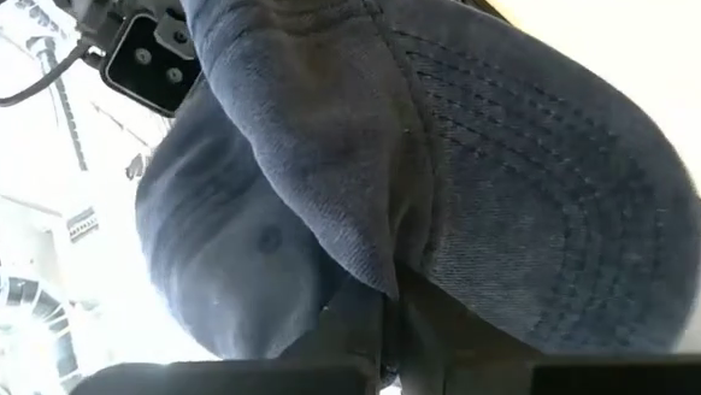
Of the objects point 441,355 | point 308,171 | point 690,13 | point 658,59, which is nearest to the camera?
point 441,355

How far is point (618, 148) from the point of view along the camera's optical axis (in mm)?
121

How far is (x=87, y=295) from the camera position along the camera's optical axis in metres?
2.290

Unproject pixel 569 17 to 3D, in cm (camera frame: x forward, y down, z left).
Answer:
(41.3, -18.9, -22.9)

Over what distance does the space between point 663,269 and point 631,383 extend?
0.360 ft

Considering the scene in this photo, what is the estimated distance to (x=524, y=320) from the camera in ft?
0.410

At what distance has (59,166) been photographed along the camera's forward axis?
258.4 centimetres

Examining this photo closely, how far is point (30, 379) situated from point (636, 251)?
2741 mm

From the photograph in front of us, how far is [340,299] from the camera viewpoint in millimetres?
79

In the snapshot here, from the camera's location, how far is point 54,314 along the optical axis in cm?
214.4

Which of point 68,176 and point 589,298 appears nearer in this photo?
point 589,298

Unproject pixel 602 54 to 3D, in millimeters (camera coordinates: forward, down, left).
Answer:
(402, -145, -257)

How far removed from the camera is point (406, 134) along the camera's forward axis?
0.382 feet

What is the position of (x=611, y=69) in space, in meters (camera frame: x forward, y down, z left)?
(0.402, -0.131, -0.266)

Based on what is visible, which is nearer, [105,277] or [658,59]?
[658,59]

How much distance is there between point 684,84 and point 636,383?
16.59 inches

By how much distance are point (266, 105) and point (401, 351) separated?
2.70 inches

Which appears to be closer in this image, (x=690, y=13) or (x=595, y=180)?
(x=595, y=180)

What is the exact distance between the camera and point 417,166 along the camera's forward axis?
0.116 m

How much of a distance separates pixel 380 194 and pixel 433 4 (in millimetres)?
66

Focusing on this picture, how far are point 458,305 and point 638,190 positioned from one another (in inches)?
3.31

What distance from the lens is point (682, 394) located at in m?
0.035

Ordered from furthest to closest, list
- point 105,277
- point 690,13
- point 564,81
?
point 105,277
point 690,13
point 564,81
